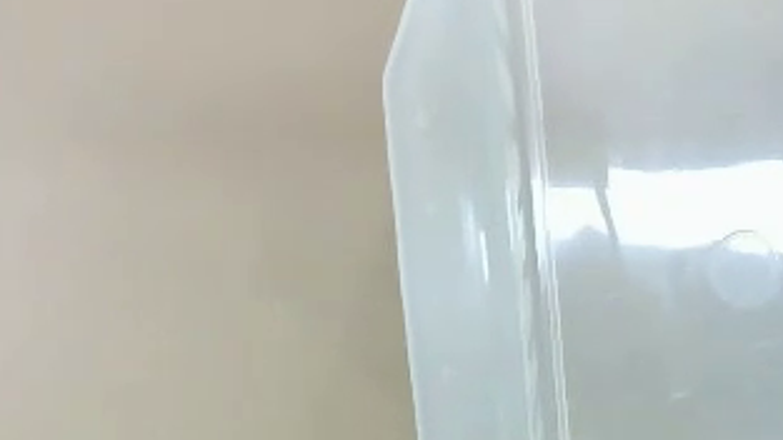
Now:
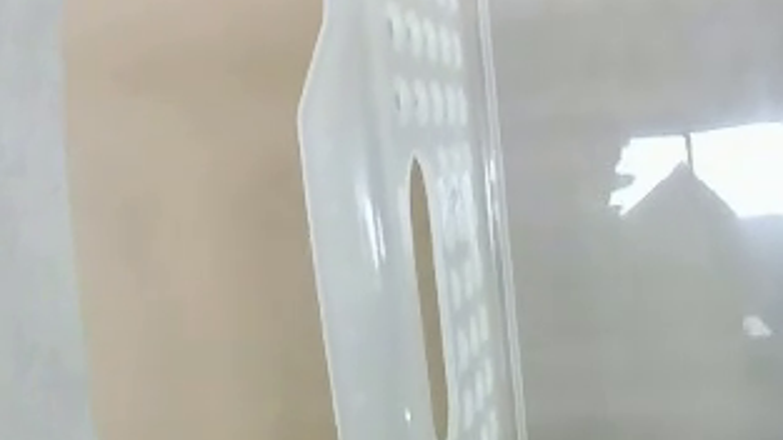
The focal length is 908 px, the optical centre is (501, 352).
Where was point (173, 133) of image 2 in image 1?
[7, 107]
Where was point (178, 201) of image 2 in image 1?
[6, 162]
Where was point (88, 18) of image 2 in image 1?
out of view
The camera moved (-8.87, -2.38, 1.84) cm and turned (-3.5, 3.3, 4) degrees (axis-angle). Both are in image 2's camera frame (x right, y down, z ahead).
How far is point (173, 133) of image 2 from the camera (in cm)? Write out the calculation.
Same point in image 1: (7, 107)
Lens distortion: too large to triangulate
Depth by eye ≈ 20.9 cm
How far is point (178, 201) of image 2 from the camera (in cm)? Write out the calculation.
Same point in image 1: (6, 162)
Lens distortion: too large to triangulate
Depth by eye ≈ 21.3 cm
